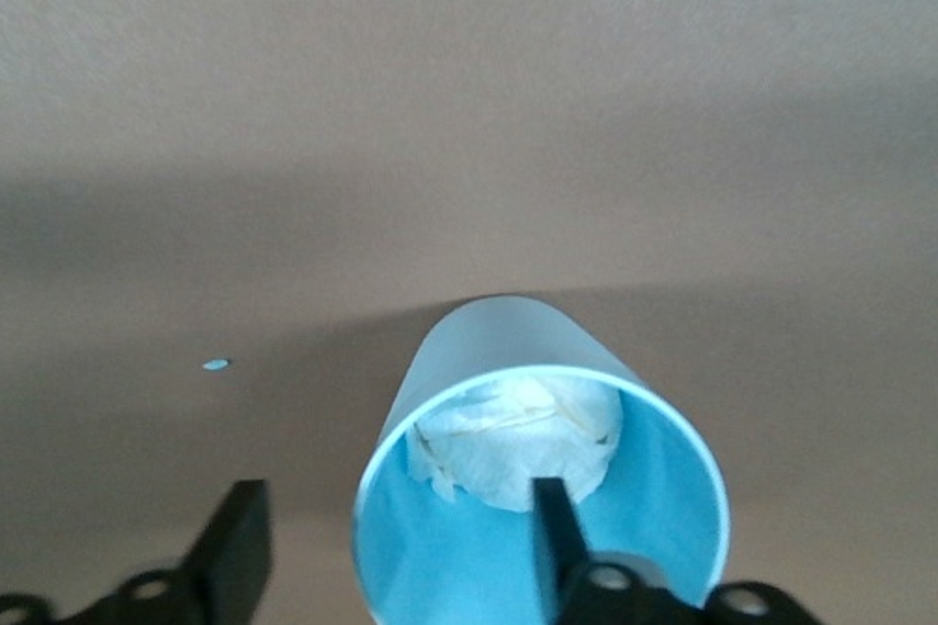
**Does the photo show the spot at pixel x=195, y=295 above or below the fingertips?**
In the photo, the spot at pixel x=195, y=295 is above the fingertips.

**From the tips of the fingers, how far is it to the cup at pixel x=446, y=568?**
It's 30 mm.

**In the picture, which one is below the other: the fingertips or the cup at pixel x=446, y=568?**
The cup at pixel x=446, y=568 appears below the fingertips in the picture.

